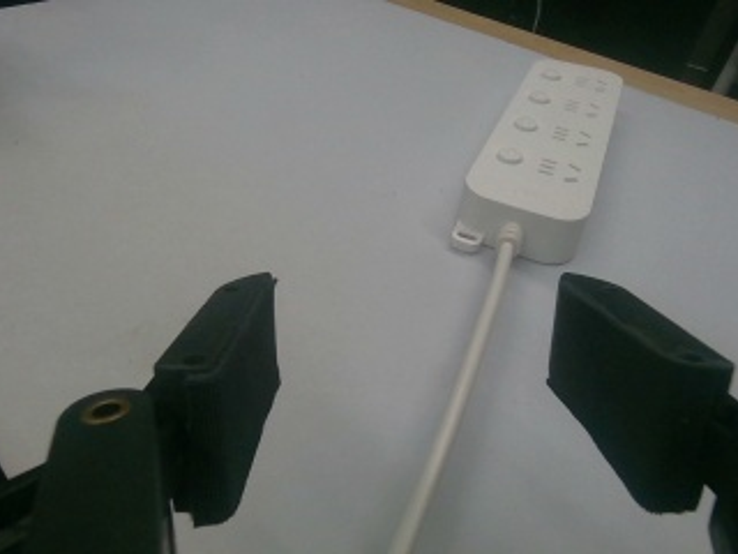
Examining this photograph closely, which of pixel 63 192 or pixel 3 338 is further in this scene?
pixel 63 192

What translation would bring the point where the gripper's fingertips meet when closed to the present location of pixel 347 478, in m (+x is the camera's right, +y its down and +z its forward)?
(-0.015, 0.068, 0.071)

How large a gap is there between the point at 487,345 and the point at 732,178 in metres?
0.240

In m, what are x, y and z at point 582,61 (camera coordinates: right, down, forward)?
(0.216, -0.219, 0.510)

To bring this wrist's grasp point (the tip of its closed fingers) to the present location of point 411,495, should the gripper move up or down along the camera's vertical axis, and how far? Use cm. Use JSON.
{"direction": "down", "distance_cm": 7.2}

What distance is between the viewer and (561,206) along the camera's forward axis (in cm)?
25.5

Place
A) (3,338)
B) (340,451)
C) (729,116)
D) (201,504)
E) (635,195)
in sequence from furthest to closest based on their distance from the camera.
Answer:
(729,116), (635,195), (3,338), (340,451), (201,504)

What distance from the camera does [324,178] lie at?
12.61 inches

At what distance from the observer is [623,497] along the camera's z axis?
0.183 m

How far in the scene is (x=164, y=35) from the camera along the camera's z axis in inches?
18.89

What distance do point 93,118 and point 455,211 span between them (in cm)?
27.3

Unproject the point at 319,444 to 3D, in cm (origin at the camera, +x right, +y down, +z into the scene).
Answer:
(-1.9, 6.4, 19.3)

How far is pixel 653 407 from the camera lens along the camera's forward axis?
7.3 cm

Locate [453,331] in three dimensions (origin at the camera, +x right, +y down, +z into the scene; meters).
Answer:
(0.039, 0.025, 0.236)

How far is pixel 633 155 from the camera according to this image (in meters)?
0.355

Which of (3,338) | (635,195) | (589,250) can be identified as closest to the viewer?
(3,338)

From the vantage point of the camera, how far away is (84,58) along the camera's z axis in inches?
17.15

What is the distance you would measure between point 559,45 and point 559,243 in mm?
384

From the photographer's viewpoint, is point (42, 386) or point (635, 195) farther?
point (635, 195)

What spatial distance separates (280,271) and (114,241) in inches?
3.74

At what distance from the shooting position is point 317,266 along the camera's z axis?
0.862ft

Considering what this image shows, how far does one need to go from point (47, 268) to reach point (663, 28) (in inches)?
69.08

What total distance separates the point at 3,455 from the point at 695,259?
1.113 ft

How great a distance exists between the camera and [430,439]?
0.196 metres

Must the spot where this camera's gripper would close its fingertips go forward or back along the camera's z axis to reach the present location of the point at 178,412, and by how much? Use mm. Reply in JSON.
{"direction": "back", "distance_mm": 44}

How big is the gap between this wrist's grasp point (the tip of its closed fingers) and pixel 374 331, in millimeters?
122

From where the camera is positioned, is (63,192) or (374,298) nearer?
(374,298)
